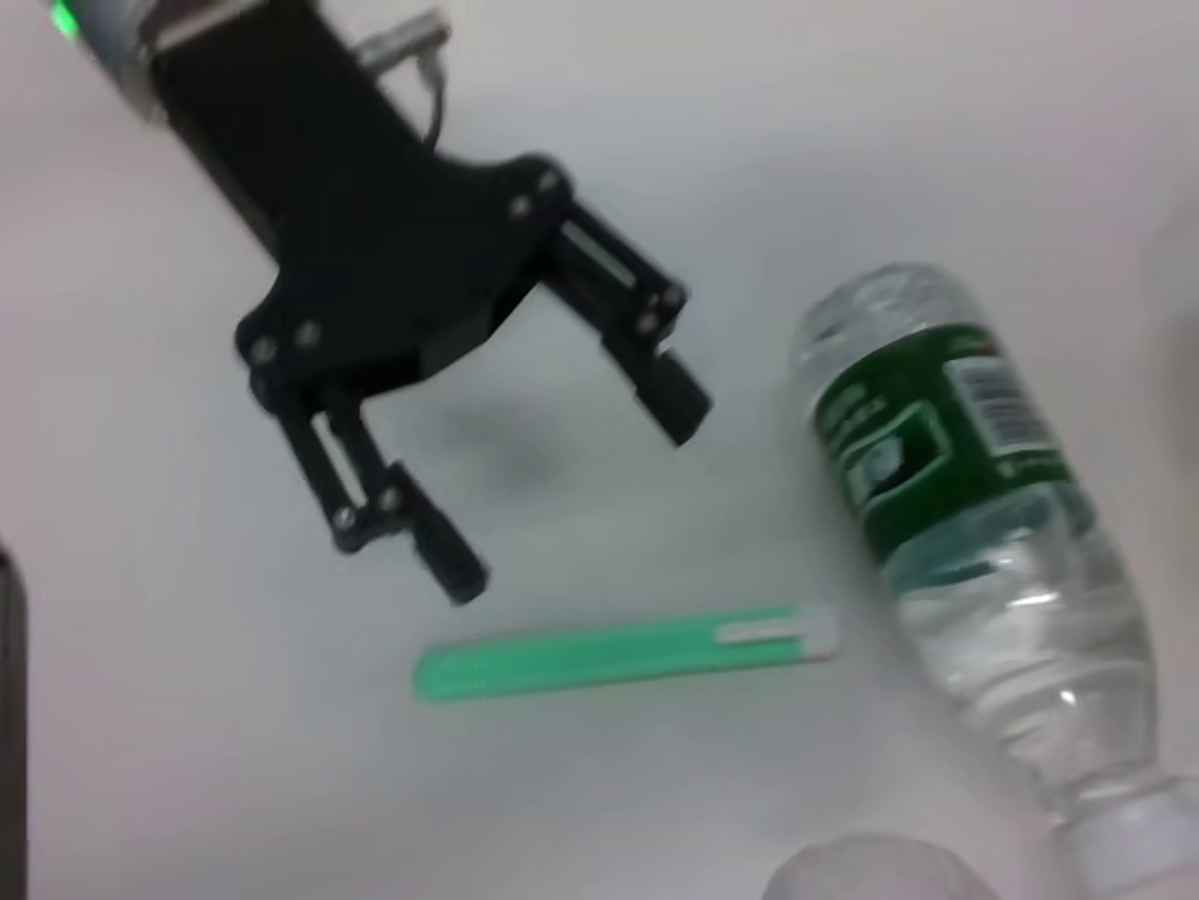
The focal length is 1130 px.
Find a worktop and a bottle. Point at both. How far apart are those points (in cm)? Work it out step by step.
Worktop: at (188, 788), depth: about 34.1 cm
Bottle: at (976, 563), depth: about 29.4 cm
Offset in the image plane: about 23.1 cm
Depth offset = 34.1 - 29.4 = 4.7 cm
Distance = sqrt(offset in the image plane^2 + depth offset^2) = sqrt(23.1^2 + 4.7^2) = 23.6 cm
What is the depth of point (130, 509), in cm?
38.7
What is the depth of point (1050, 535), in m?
0.29
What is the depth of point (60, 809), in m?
0.34
